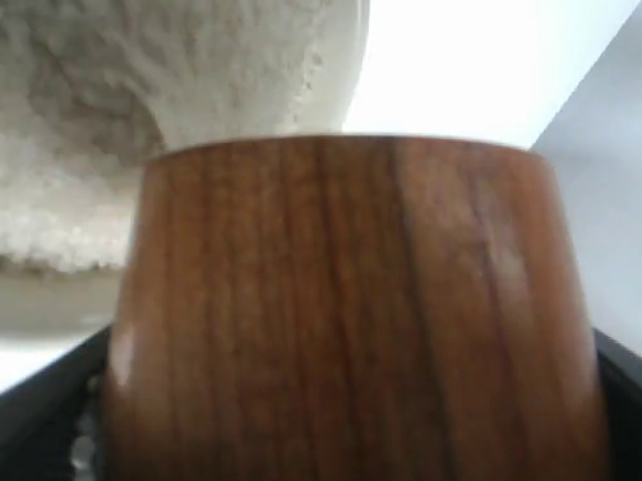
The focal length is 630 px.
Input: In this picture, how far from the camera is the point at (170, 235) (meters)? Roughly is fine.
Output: around 0.08 m
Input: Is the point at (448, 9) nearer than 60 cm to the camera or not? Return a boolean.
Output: true
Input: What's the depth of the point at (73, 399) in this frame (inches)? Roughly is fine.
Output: around 4 in
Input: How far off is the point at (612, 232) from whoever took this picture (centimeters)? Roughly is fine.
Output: around 54 cm
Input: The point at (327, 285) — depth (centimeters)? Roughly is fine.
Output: around 8 cm
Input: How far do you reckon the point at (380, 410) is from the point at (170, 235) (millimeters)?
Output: around 35 mm
